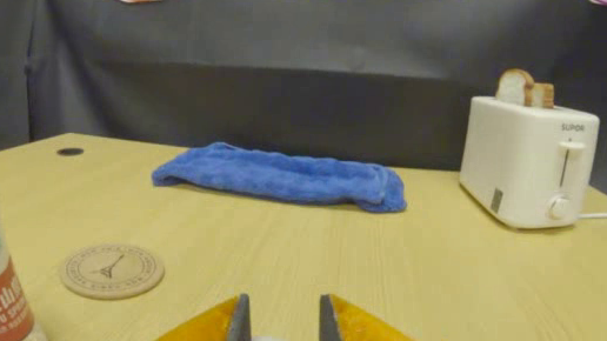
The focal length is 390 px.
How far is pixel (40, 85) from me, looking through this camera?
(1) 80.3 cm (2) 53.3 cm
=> (1) 80.3 cm
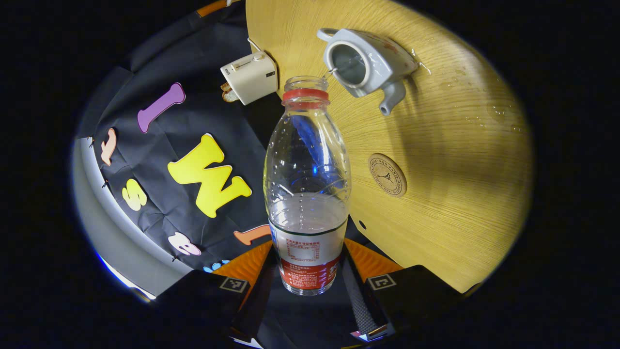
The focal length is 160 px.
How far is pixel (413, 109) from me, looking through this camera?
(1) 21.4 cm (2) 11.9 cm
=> (2) 11.9 cm
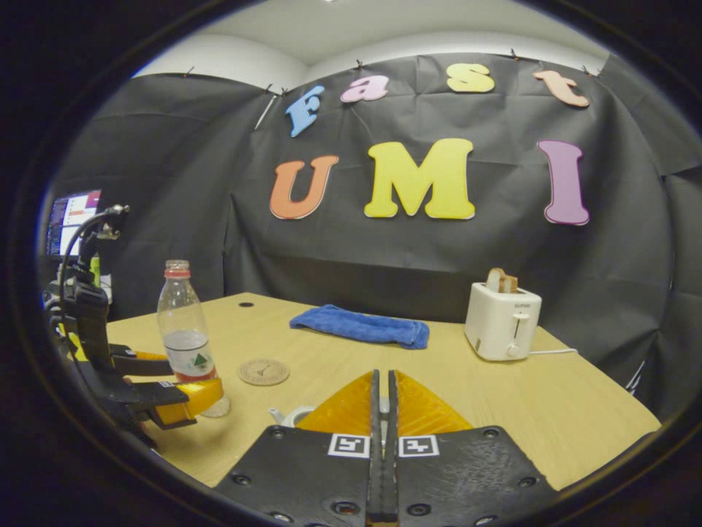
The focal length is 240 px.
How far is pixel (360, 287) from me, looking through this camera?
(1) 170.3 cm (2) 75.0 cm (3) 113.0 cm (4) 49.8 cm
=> (2) 75.0 cm
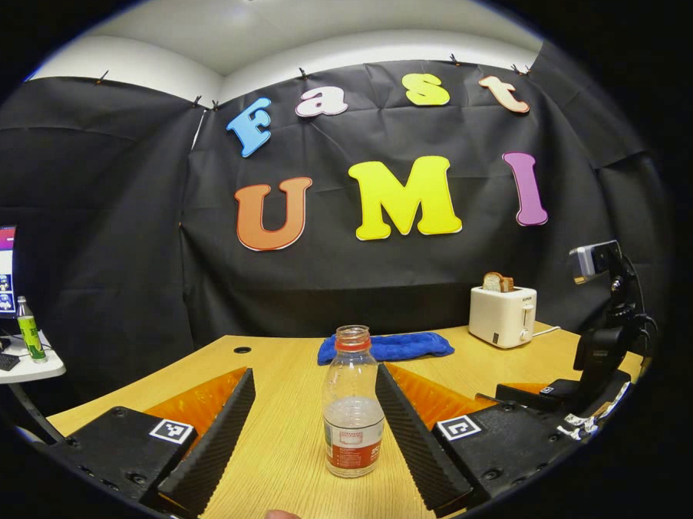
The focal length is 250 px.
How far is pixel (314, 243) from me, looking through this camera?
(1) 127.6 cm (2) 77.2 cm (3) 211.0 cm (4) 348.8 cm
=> (2) 77.2 cm
